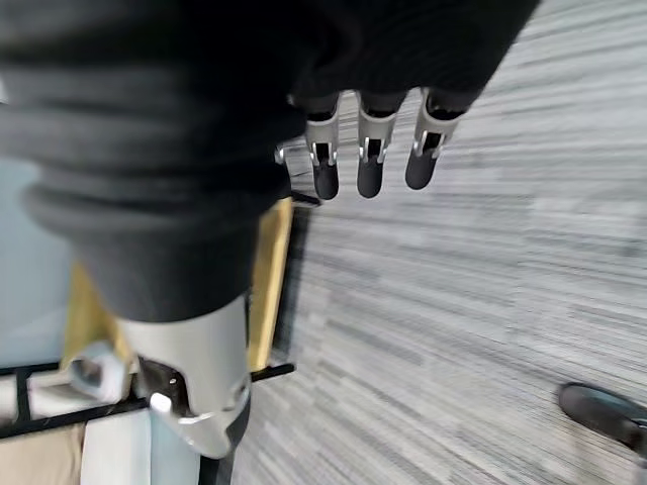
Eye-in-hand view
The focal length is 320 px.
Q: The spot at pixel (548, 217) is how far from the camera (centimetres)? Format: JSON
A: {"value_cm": 55.0}
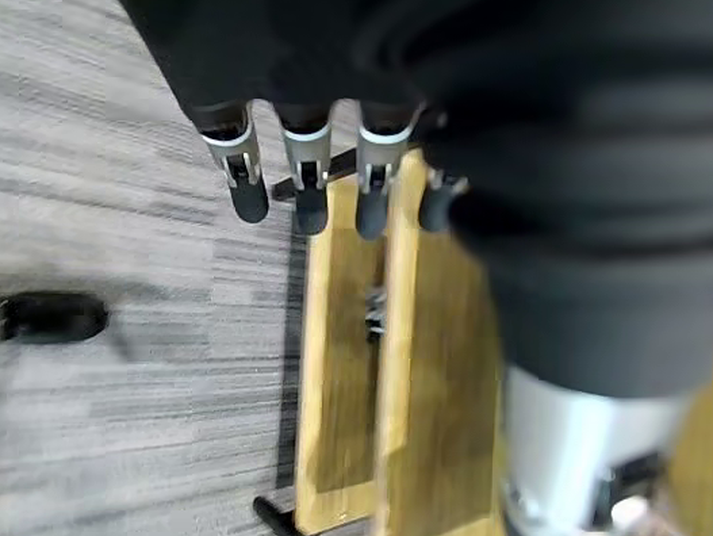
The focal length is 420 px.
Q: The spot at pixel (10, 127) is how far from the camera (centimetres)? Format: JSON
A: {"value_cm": 52.8}
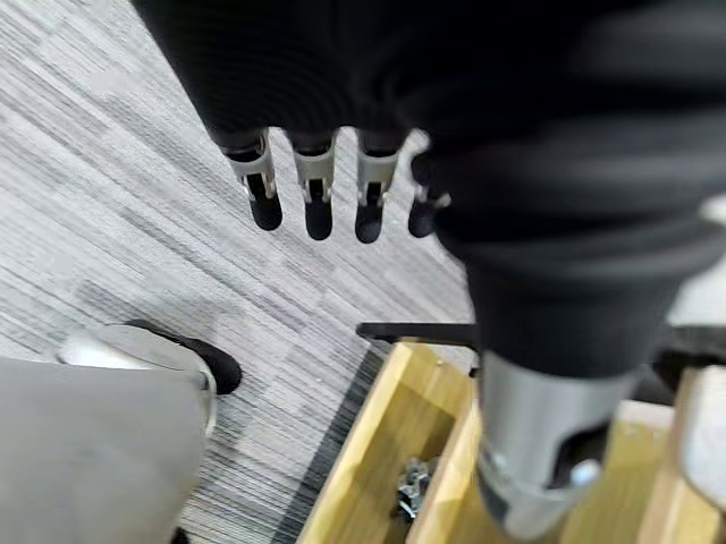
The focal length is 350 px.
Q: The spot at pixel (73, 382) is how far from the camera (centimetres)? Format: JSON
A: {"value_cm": 13.3}
